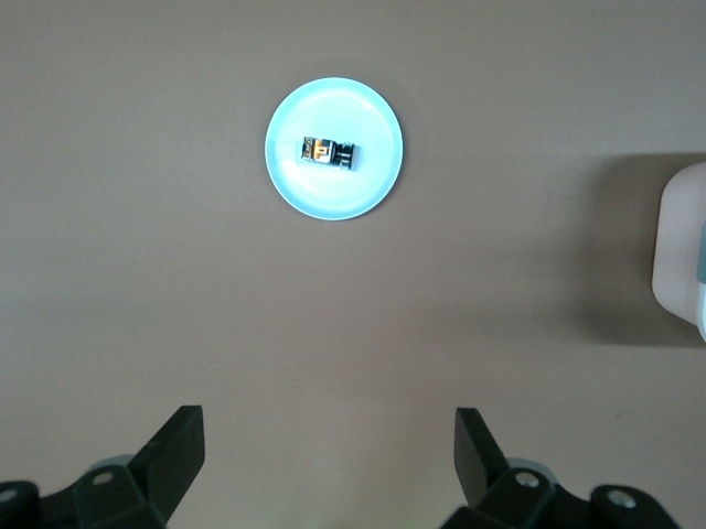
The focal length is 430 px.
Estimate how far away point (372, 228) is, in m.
0.598
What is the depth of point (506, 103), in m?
0.556
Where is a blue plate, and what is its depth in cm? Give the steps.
Position in the image: (342, 110)
Edges: (333, 78), (333, 219)
Apparent size = 219 − 78 = 141 px
Actual size ≈ 18.4 cm
Distance from the camera = focal length × actual size / apparent size = 430 × 18.4 / 141 = 56.1 cm
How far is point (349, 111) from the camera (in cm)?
56.9
